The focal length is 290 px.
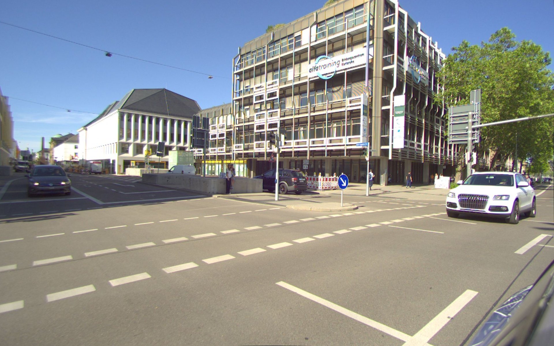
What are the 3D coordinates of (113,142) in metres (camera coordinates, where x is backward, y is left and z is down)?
(-61.67, 34.37, -5.70)

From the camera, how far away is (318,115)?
34.8 meters

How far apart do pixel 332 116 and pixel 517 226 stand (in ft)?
87.2

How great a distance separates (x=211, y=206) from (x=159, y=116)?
60.0 metres

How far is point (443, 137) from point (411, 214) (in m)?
37.4

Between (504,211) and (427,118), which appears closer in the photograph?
(504,211)

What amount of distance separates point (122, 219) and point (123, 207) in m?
2.87

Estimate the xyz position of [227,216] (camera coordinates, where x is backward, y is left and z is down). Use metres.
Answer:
(-9.16, 1.47, 1.44)

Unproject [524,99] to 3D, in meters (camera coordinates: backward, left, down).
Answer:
(-27.45, -24.08, -6.45)

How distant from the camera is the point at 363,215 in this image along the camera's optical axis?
965cm

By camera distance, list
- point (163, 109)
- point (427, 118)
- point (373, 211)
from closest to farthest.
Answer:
point (373, 211), point (427, 118), point (163, 109)

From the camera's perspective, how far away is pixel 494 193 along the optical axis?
28.6ft

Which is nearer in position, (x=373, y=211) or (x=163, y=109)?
(x=373, y=211)

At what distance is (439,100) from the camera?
3336 centimetres

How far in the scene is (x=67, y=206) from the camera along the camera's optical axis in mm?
11245

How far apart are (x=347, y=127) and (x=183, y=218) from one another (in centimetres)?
2546

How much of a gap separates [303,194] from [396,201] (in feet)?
19.9

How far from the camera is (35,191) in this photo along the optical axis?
14.2m

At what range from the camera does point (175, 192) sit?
16.7 m

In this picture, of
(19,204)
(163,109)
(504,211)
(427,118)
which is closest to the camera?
(504,211)

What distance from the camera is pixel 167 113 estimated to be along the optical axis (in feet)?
219

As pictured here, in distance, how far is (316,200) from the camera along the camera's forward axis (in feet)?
47.6

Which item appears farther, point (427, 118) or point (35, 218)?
point (427, 118)
